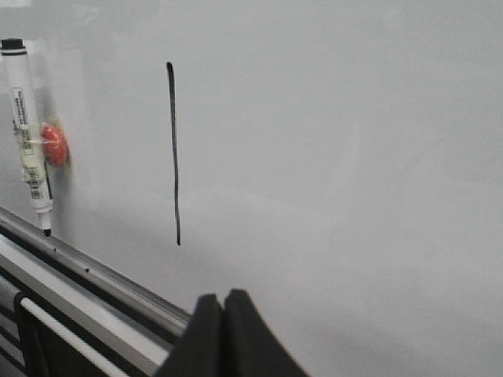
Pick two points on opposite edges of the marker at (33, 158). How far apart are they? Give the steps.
Physical size ≈ 13.8 cm
Opposite edges: (11, 38), (47, 235)
Size in pixels = sqrt((47 - 11)^2 + (235 - 38)^2) = 200 px
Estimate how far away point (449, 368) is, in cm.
18.6
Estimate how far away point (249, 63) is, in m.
0.199
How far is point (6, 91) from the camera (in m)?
0.359
